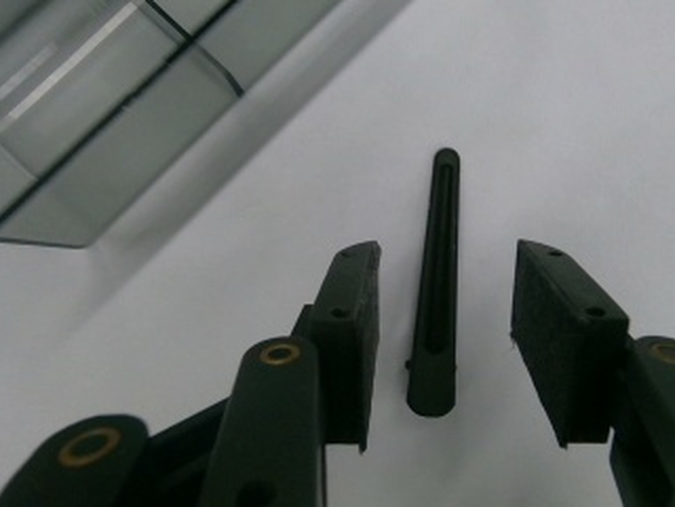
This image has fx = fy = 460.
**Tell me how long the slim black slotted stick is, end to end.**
~7.9 cm

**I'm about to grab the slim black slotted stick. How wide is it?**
~1.1 cm

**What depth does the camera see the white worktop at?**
~14.7 cm

